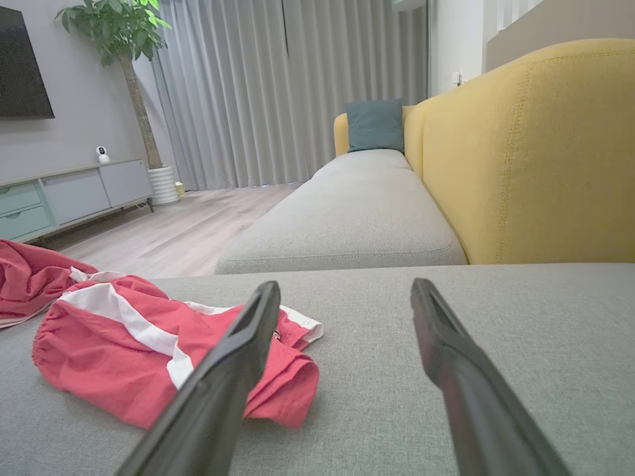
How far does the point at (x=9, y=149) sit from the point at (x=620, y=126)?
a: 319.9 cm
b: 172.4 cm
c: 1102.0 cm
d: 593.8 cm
a
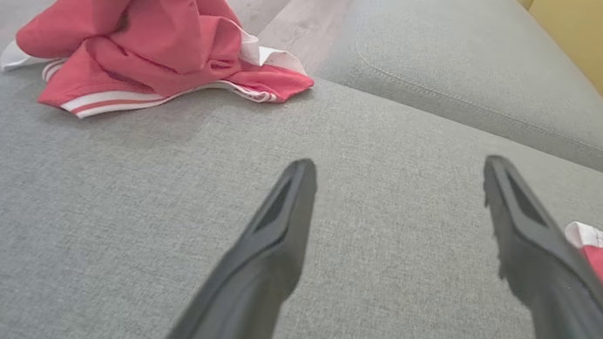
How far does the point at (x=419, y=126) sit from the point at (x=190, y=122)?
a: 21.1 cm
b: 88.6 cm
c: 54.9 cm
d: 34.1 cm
a
